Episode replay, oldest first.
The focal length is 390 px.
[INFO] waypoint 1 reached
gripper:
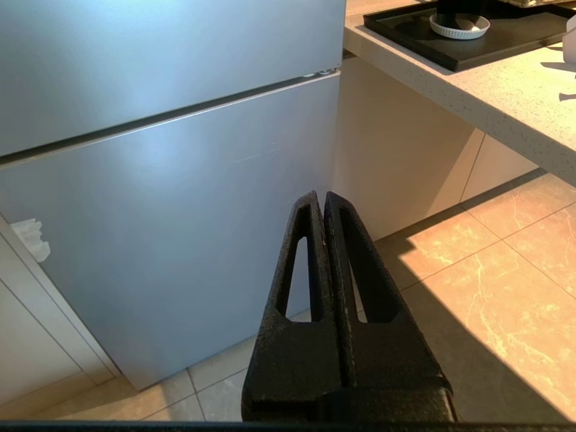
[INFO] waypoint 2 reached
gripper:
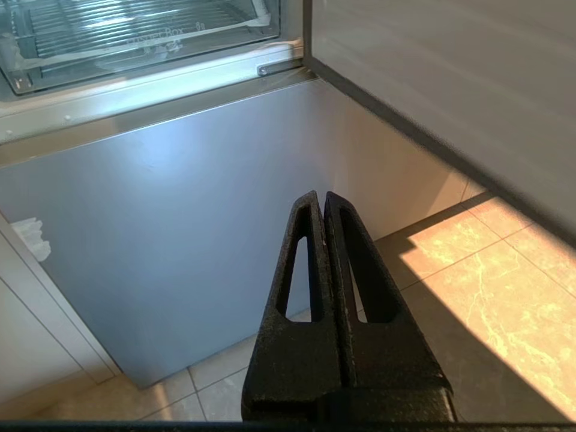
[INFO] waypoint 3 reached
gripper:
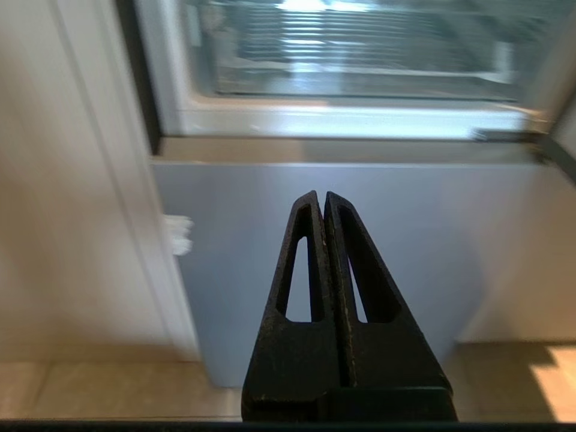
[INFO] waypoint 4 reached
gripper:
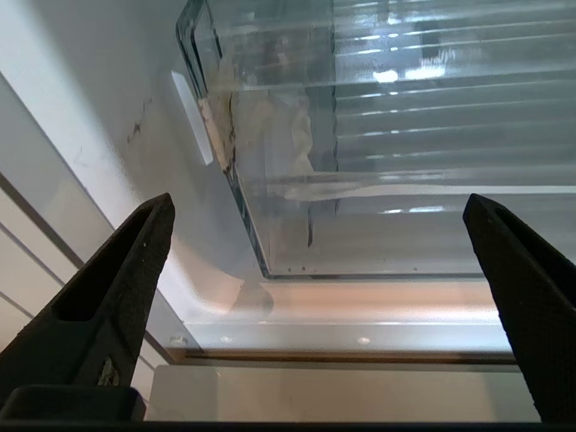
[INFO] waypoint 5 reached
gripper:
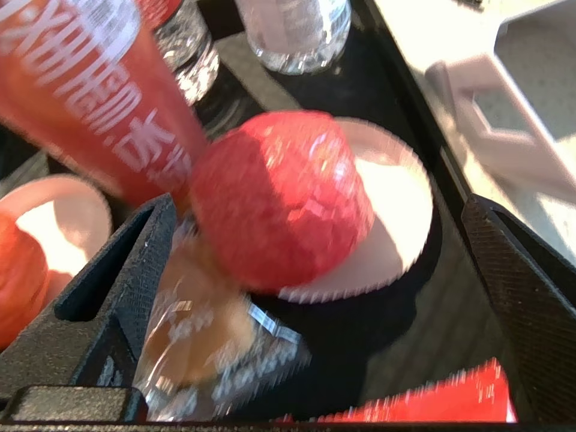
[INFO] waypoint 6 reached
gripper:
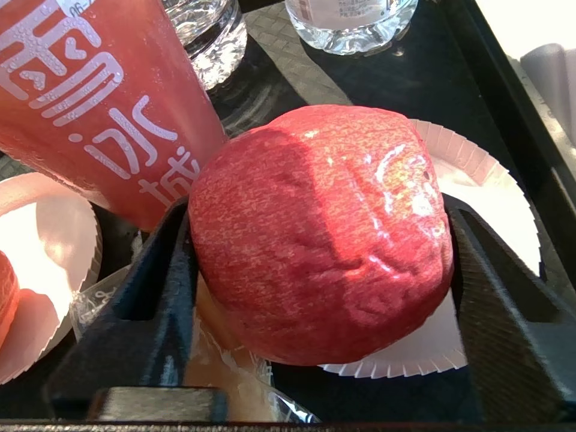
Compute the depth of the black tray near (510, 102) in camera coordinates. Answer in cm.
Around 16.9 cm.
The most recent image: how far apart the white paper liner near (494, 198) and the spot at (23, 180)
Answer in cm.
Roughly 23.8 cm in a straight line.
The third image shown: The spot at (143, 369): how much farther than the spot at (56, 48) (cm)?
Close to 64.3 cm.
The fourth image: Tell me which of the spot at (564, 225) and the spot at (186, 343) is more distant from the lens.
Probably the spot at (186, 343).
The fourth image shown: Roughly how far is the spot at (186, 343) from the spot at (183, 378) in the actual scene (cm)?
2.3 cm or so.
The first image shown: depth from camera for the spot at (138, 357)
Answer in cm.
The depth is 100.1 cm.
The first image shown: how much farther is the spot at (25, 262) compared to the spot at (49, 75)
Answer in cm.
26.0 cm farther.
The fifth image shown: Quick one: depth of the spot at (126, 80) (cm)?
The depth is 15.0 cm.
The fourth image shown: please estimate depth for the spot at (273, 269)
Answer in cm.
23.7 cm.
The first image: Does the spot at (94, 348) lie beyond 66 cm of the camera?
Yes
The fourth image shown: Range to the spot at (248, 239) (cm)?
The spot at (248, 239) sits about 22.3 cm away.
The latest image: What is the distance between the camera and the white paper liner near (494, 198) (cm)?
The depth is 15.3 cm.
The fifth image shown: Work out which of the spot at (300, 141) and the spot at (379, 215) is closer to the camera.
the spot at (300, 141)
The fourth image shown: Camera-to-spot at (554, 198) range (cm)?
About 22.6 cm from the camera.
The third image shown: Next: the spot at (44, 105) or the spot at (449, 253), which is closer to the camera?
The spot at (44, 105) is in front.
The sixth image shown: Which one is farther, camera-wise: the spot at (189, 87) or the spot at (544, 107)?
The spot at (544, 107), it's more distant.
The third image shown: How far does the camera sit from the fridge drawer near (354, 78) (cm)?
That's 58.4 cm.
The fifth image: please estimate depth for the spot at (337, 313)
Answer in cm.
Its depth is about 18.7 cm.
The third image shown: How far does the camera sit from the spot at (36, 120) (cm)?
It's about 57.6 cm away.
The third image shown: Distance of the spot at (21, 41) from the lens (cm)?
The depth is 49.4 cm.
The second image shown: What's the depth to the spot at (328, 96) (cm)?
The spot at (328, 96) sits about 75.7 cm away.
